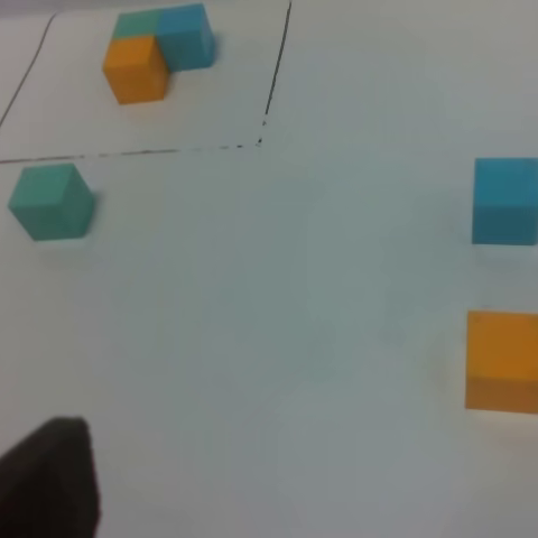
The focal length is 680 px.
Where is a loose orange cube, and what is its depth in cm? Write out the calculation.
Pixel: (506, 360)
Edge pixels: (506, 411), (508, 313)
Apparent size = √((508 − 506)² + (411 − 313)²) = 98 px
True size ≈ 5.3 cm
Depth = focal length × true size ÷ apparent size = 680 × 5.3 ÷ 98 = 36.8 cm
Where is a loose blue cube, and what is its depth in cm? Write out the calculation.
Pixel: (506, 201)
Edge pixels: (506, 158), (506, 244)
Apparent size = 244 − 158 = 86 px
True size ≈ 5.5 cm
Depth = focal length × true size ÷ apparent size = 680 × 5.5 ÷ 86 = 43.5 cm
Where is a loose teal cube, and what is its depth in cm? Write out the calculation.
Pixel: (50, 201)
Edge pixels: (8, 204), (94, 199)
Apparent size = √((94 − 8)² + (204 − 199)²) = 86 px
True size ≈ 6.0 cm
Depth = focal length × true size ÷ apparent size = 680 × 6.0 ÷ 86 = 47.4 cm
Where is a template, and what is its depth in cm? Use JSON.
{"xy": [156, 52], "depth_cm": 57.8}
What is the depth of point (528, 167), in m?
0.428
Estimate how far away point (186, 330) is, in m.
0.438
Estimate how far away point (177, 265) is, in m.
0.473
